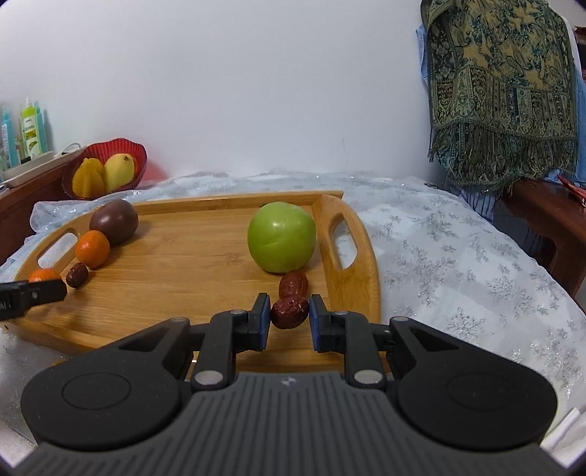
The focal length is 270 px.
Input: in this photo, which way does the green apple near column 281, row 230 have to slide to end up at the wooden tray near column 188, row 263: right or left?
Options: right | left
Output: left
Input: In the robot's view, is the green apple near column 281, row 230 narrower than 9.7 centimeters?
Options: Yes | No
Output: Yes
